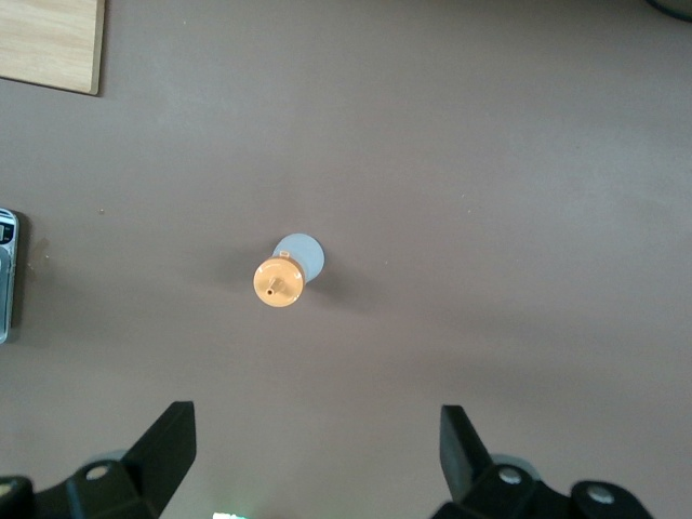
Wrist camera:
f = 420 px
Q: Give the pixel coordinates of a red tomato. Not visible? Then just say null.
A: null
